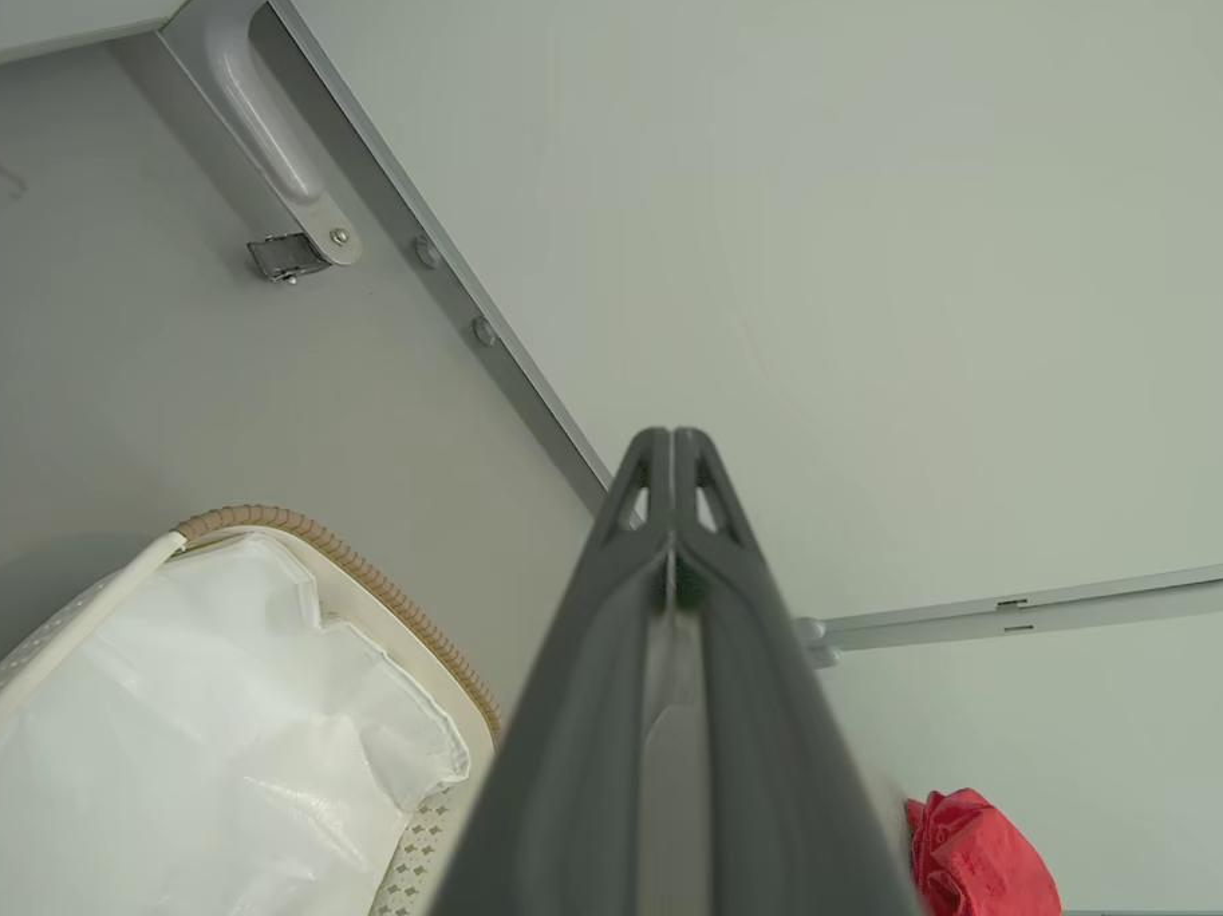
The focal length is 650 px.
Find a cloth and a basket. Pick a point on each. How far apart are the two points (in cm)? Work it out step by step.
Cloth: at (981, 877), depth ≈ 52.6 cm
Basket: at (356, 592), depth ≈ 41.0 cm
Offset across the image ≈ 53.7 cm
Depth offset = 52.6 − 41.0 = 11.6 cm
Distance = √(offset across the image² + depth offset²) = √(53.7² + 11.6²) = 54.9 cm
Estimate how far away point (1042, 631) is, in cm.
83.8
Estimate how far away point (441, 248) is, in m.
0.672
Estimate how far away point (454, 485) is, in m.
0.692
